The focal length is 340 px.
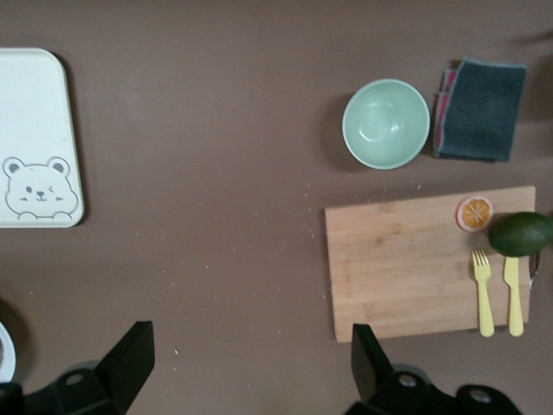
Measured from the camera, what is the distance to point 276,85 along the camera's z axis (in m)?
0.50

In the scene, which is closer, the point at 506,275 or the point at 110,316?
the point at 506,275

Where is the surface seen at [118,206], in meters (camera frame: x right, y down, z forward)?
(-0.254, -0.002, 0.542)

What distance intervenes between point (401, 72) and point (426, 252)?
11.02 inches

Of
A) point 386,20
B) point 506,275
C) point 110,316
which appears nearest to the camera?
point 386,20

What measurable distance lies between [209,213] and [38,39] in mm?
353

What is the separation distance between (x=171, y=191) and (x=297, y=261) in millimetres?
233

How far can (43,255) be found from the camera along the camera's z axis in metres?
0.56

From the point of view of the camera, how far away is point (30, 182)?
531 mm

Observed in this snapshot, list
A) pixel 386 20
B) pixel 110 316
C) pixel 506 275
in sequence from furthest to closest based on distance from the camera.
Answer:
pixel 110 316 > pixel 506 275 > pixel 386 20

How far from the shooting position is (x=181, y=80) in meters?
0.50

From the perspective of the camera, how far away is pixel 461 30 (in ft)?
1.58

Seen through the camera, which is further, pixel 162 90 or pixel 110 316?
pixel 110 316

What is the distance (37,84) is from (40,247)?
25.9cm

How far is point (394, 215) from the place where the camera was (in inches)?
20.69

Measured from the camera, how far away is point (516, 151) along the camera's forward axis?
516mm

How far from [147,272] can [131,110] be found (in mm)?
263

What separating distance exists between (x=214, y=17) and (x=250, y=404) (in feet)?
2.14

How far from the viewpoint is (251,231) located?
54.9 cm

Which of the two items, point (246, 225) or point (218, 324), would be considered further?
point (218, 324)

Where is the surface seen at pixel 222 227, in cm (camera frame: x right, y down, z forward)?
(-8.7, 3.2, 54.8)

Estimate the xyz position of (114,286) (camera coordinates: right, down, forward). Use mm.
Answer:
(-276, 135, 572)

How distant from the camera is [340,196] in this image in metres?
0.53
